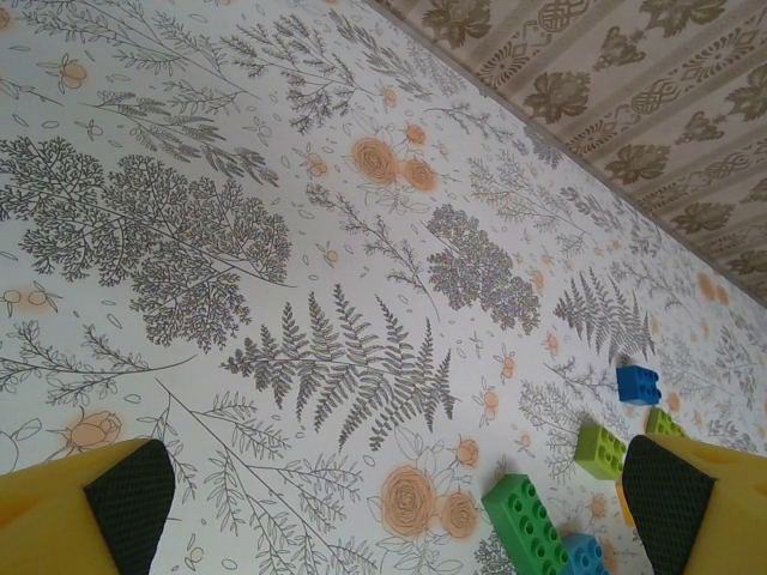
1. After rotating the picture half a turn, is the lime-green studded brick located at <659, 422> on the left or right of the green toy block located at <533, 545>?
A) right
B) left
B
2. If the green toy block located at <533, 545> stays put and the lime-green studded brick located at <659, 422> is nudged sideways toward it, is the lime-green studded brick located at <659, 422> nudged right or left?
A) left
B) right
A
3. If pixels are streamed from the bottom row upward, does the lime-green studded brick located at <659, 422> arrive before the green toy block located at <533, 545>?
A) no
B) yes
A
